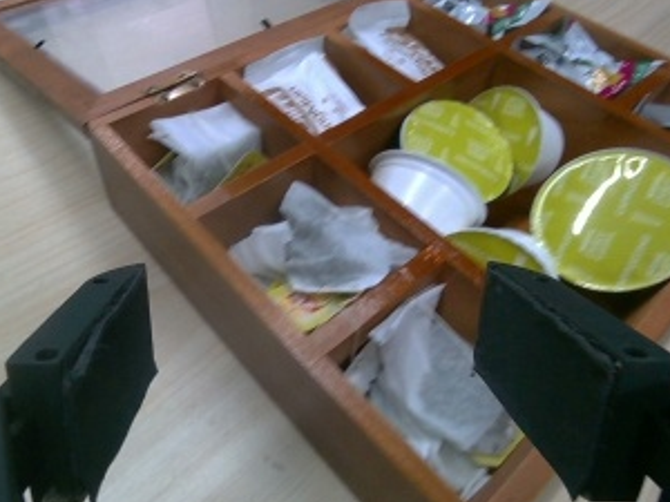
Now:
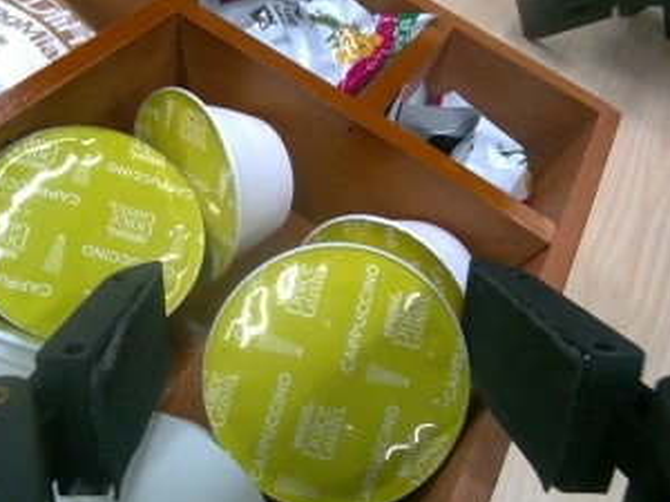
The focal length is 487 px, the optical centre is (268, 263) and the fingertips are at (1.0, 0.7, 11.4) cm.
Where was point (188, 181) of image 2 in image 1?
[505, 136]
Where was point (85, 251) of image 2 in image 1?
[457, 157]
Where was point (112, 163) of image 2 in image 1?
[468, 121]
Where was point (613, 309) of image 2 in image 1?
out of view
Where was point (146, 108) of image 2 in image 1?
[476, 100]
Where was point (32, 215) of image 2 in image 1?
[432, 136]
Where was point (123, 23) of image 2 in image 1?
[471, 55]
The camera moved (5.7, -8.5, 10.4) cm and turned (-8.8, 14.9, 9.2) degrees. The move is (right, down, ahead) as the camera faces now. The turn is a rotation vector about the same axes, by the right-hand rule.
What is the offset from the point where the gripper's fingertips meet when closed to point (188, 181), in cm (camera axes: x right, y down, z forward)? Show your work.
Same point in image 1: (505, 136)
Lens distortion: small
With the camera's turn undone = (505, 136) rotated by (8.8, -14.9, -9.2) degrees = (344, 40)
Parallax in x = 344 - 188 = 156 px
Pixels from centre = 344 - 268 = 76 px
Depth = (focal length * move right - pixels from centre * move ahead) / parallax = (487 * 5.7 - 76 * 10.4) / 156 = (2775.9 - 790.4) / 156 = 1985.5 / 156 = 12.7 cm
Right of the camera = (x - centre x) * depth / focal length = (188 - 268) * 12.7 / 487 = -2.1 cm
Down from the camera = (y - centre y) * depth / focal length = (181 - 263) * 12.7 / 487 = -2.1 cm
Offset = (right, down, depth) - fingertips = (-2.1, -2.1, 12.7) - (1.0, 0.7, 11.4) = (-3.1, -2.8, 1.3) cm
Would closing now pinch that exact spot? no
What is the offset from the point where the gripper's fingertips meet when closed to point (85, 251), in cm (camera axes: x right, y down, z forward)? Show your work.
Same point in image 1: (457, 157)
Lens distortion: small
With the camera's turn undone = (457, 157) rotated by (8.8, -14.9, -9.2) degrees = (303, 65)
Parallax in x = 303 - 85 = 218 px
Pixels from centre = 303 - 268 = 35 px
Depth = (focal length * move right - pixels from centre * move ahead) / parallax = (487 * 5.7 - 35 * 10.4) / 218 = (2775.9 - 364) / 218 = 2411.9 / 218 = 11.1 cm
Right of the camera = (x - centre x) * depth / focal length = (85 - 268) * 11.1 / 487 = -4.2 cm
Down from the camera = (y - centre y) * depth / focal length = (251 - 263) * 11.1 / 487 = -0.3 cm
Offset = (right, down, depth) - fingertips = (-4.2, -0.3, 11.1) - (1.0, 0.7, 11.4) = (-5.2, -1.0, -0.3) cm
Would closing now pinch that exact spot? no
